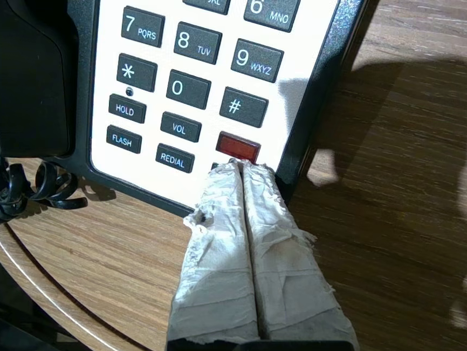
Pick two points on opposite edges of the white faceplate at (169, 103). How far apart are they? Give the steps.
True size ≈ 7.6 cm
Opposite edges: (93, 103), (299, 103)
Size in the image = 299 - 93 = 206 px
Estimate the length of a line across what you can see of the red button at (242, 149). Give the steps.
True size ≈ 1.5 cm
Opposite edges: (218, 140), (258, 155)
Size in the image = √((258 - 218)² + (155 - 140)²) = 43 px
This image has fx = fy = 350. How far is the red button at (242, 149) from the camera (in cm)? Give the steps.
Depth = focal length · true size / size in the image = 350 · 1.5 / 43 = 12.2 cm
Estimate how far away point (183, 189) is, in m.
0.14
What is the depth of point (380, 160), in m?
0.13
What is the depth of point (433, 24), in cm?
11.3
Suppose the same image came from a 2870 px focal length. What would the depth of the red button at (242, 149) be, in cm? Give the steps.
Depth = focal length · true size / size in the image = 2870 · 1.5 / 43 = 100.1 cm
